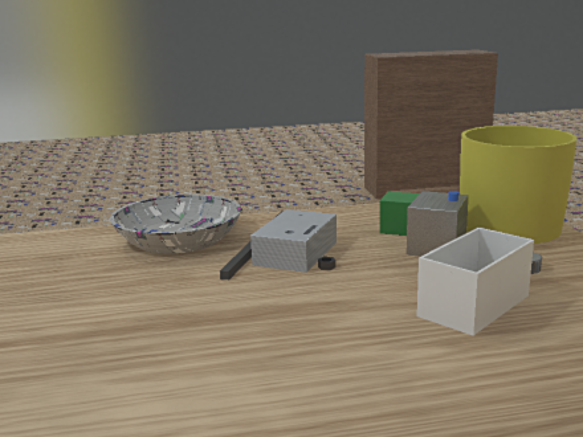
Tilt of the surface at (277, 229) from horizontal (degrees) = 0
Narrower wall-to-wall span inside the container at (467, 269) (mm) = 49
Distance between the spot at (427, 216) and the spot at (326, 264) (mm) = 113
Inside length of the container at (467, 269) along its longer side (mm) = 92
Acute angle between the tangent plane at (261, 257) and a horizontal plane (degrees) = 90
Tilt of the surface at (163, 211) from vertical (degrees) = 38
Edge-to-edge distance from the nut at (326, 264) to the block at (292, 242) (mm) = 5
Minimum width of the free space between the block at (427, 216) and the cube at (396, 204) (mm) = 7
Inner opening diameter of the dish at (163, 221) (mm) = 134
